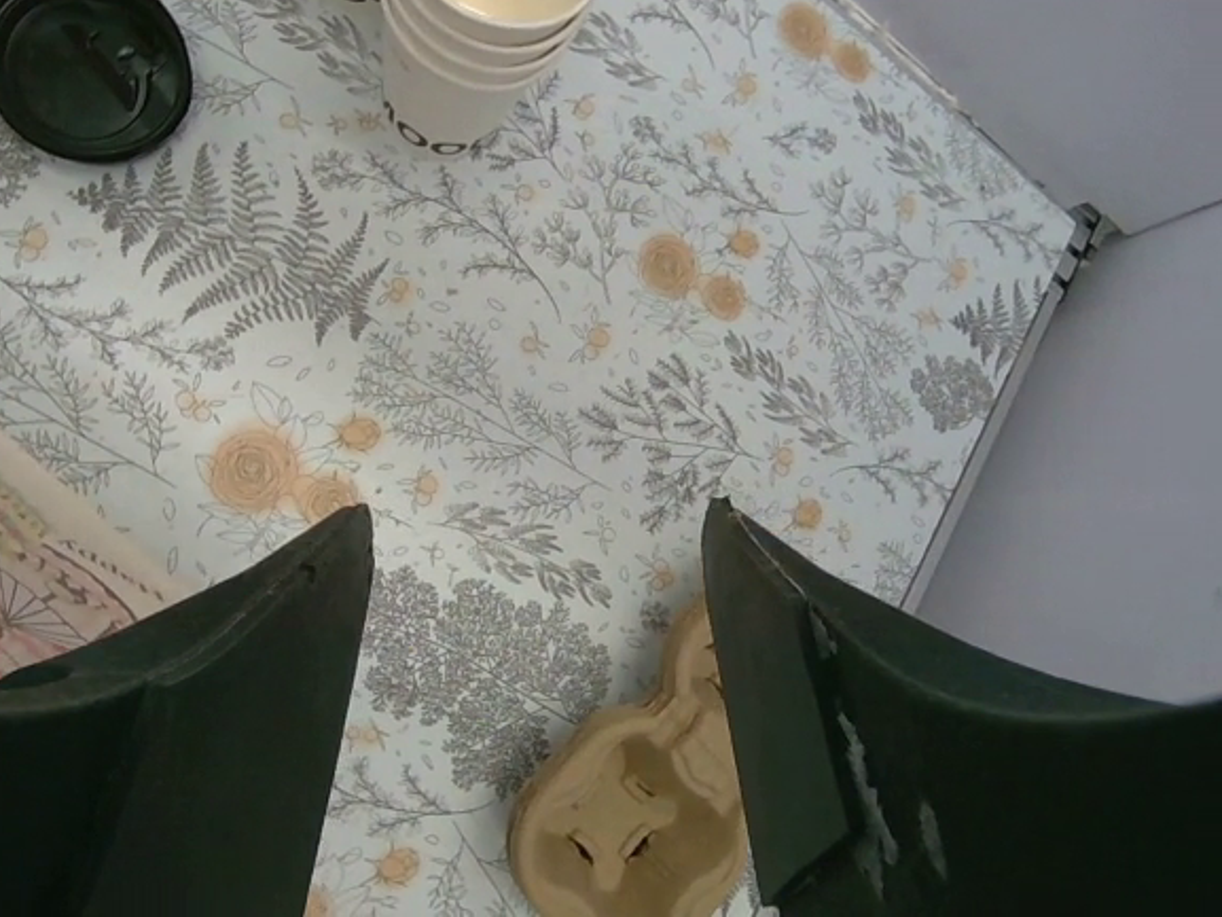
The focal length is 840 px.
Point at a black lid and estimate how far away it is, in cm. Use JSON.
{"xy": [81, 58], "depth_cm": 40.2}
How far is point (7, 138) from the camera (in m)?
0.405
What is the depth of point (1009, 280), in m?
0.583
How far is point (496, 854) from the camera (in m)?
0.434
